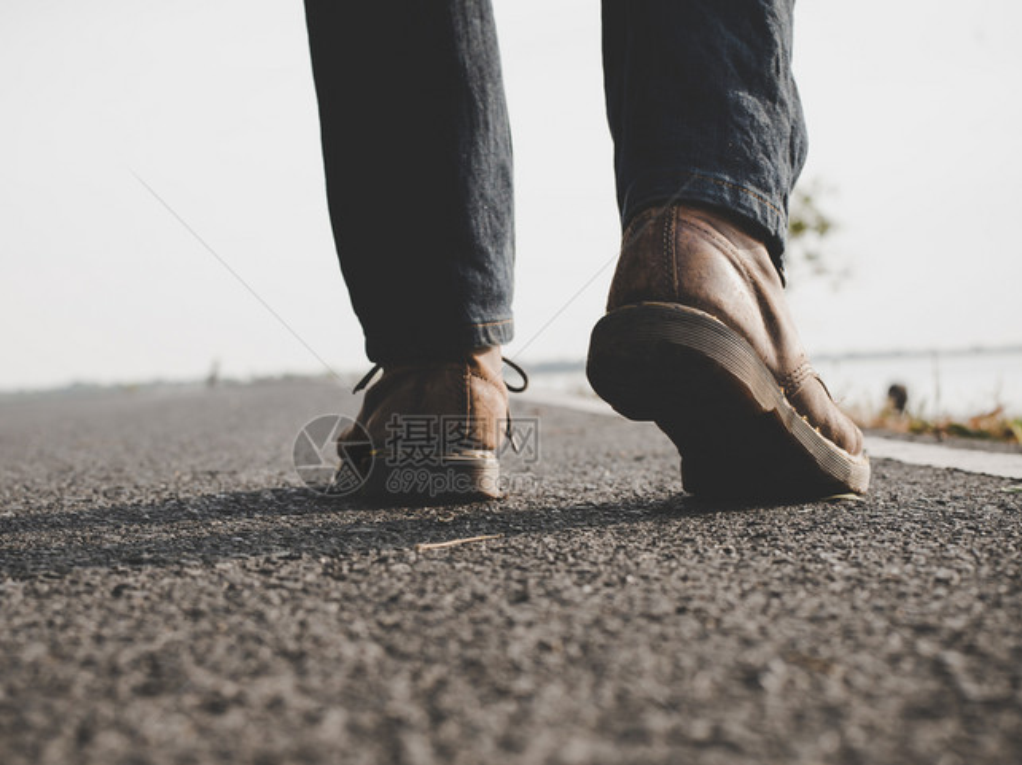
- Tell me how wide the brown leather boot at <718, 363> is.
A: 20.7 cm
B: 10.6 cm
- B
